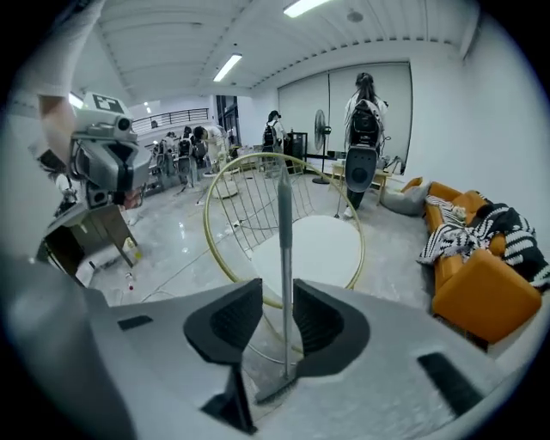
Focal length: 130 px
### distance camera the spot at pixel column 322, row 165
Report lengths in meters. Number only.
2.564

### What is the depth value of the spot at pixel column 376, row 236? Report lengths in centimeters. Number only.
107.4

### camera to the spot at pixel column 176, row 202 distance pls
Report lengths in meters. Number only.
2.285

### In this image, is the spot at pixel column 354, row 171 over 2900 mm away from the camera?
no

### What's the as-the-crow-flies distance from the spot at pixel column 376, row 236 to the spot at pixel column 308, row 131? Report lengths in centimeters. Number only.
304.4

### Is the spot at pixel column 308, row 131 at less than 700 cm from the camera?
yes

